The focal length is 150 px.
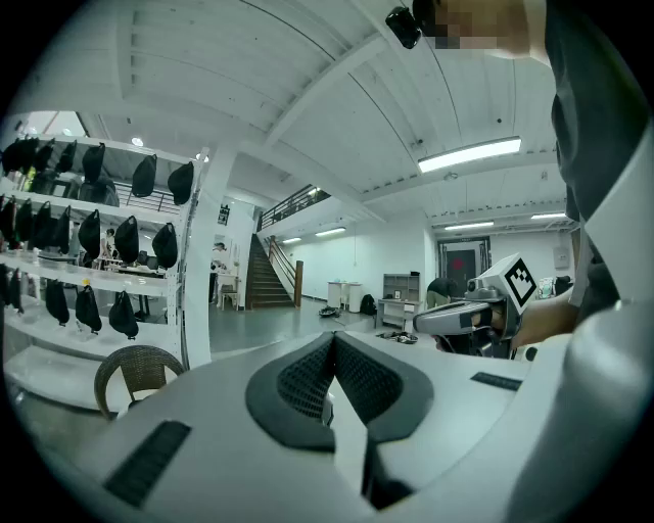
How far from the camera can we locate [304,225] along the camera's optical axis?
4649mm

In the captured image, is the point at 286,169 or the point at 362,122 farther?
the point at 286,169

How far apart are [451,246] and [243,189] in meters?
10.18

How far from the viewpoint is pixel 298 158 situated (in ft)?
6.35

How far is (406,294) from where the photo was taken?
3.29 m

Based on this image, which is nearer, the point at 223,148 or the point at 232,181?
the point at 223,148

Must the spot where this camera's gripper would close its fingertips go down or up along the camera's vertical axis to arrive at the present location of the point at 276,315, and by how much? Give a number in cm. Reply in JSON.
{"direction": "down", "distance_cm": 111.8}

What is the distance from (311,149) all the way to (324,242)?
3.73m

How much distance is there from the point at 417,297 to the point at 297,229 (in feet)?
13.25

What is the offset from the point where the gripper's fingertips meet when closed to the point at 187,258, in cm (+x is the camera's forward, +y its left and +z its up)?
(93.3, 120.7, 6.0)

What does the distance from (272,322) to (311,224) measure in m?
3.04

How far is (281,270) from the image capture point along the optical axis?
200.86 inches

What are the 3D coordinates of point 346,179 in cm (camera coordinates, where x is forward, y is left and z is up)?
(256.1, -31.3, 143.2)

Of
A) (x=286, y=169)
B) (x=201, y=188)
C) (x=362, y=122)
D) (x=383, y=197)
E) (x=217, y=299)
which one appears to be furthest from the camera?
(x=217, y=299)

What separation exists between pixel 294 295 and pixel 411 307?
288.3 centimetres

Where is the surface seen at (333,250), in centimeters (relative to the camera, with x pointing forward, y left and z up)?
(514.0, -14.5, 29.9)

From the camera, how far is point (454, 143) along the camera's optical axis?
1.40 m

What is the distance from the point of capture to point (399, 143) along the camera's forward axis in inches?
64.69

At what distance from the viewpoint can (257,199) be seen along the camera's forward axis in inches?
307.27

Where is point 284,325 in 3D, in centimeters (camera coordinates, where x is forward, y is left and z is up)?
(249.3, 76.8, -113.3)

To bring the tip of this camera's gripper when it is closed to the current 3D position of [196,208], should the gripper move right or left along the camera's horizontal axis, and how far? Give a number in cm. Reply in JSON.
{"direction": "left", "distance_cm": 118.8}

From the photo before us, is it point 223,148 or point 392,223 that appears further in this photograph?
point 392,223

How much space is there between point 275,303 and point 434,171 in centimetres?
440.7

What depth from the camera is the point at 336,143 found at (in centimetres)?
177.1

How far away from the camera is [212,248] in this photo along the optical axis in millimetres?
1268

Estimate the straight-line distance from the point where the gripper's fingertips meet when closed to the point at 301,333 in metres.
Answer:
2.39

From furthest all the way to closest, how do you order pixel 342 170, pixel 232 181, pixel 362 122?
1. pixel 232 181
2. pixel 342 170
3. pixel 362 122
